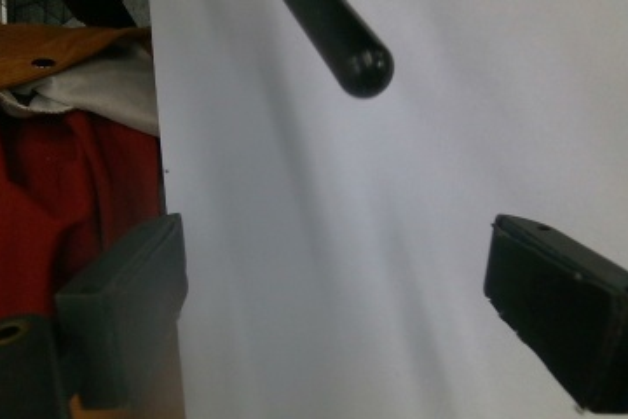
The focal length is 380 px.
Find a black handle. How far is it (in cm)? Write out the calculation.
Position in the image: (354, 53)
Opposite edges: (321, 53), (365, 24)
Size in the image = √((365 - 321)² + (53 - 24)²) = 53 px
Actual size ≈ 1.1 cm
Distance from the camera = focal length · actual size / size in the image = 380 · 1.1 / 53 = 7.9 cm
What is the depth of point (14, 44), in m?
0.28
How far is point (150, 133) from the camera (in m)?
0.29
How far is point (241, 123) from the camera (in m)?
0.20
